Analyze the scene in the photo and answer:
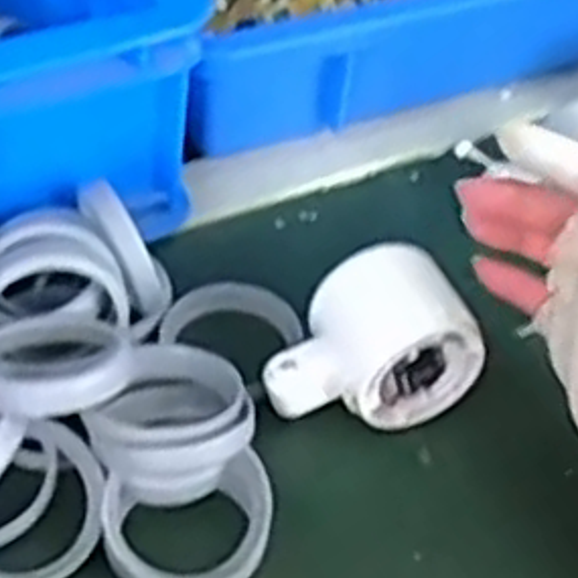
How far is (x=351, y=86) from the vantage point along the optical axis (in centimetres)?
60.6

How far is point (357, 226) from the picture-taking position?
0.601 metres

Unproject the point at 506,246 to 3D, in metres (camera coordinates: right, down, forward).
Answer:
(0.088, -0.017, 0.499)

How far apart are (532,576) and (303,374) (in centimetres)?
11.6

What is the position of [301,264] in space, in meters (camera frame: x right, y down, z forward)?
(0.006, -0.012, 0.586)

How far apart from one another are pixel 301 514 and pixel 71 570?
0.283ft

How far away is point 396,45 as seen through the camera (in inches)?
23.65

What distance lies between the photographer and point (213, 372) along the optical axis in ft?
1.554

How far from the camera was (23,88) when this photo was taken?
1.560 ft

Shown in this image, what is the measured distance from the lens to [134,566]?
0.441m

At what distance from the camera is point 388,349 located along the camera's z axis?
0.477 metres

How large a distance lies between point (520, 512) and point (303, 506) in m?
0.084

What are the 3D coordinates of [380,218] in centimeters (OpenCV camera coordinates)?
(4.5, -3.5, 60.8)

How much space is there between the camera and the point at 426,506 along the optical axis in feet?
1.572

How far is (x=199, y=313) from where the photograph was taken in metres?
0.541
